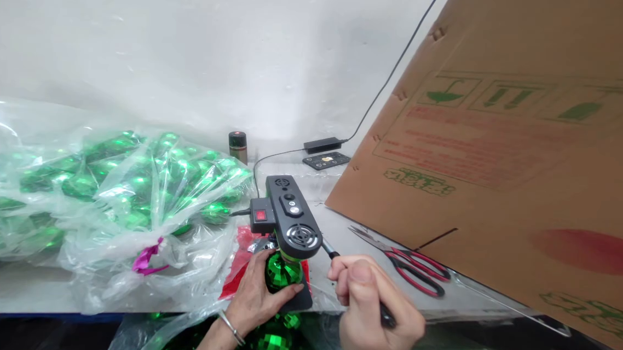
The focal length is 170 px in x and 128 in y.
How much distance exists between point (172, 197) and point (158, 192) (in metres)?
0.03

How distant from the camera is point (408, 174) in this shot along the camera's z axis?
401 millimetres

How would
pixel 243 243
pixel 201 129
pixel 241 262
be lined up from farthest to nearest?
1. pixel 201 129
2. pixel 243 243
3. pixel 241 262

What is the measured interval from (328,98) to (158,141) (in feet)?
1.96

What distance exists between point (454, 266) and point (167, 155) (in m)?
0.78

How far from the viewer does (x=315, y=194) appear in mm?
580

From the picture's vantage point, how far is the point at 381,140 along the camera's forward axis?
382mm

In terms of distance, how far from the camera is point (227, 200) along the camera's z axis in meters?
0.34

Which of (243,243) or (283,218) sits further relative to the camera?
(243,243)

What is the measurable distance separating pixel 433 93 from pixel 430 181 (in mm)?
203

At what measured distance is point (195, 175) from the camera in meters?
0.36

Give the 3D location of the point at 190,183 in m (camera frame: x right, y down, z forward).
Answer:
(-0.280, 0.027, 0.347)

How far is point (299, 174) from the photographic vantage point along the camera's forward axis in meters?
0.49

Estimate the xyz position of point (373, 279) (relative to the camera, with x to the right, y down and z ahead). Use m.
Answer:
(0.045, 0.107, 0.154)

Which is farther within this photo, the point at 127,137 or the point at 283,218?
the point at 127,137

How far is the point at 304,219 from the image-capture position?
22.4cm

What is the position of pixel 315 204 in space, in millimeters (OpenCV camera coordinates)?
(8, 122, 572)

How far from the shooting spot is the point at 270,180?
0.927ft

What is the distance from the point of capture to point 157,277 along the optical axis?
225mm

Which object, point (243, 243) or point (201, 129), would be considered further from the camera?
point (201, 129)

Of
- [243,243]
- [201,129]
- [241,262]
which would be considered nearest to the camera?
[241,262]

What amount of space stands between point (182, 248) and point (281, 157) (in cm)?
41.2

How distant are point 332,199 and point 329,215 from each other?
68 millimetres
